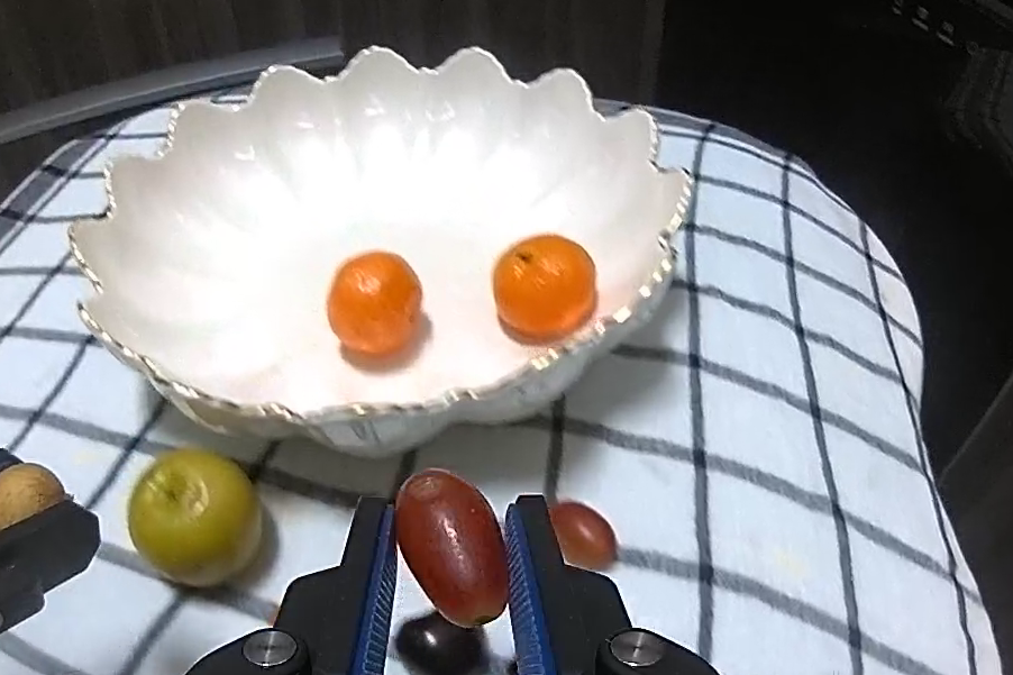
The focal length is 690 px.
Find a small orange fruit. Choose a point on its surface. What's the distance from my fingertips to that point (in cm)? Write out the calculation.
Where the fingertips would meet: at (455, 521), depth ≈ 12.9 cm
Small orange fruit: at (541, 273), depth ≈ 28.7 cm
Forward = object depth − fingertip depth = 28.7 − 12.9 = 15.8 cm
Right of the fingertips ≈ 3.7 cm
Down from the fingertips ≈ -6.0 cm
Total distance = √(forward² + right² + down²) = √(15.8² + 3.7² + (-6.0)²) = 17.3 cm
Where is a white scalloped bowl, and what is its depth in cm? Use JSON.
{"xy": [211, 258], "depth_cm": 35.1}
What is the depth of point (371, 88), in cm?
40.5
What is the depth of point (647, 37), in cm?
81.6
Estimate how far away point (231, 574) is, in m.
0.220
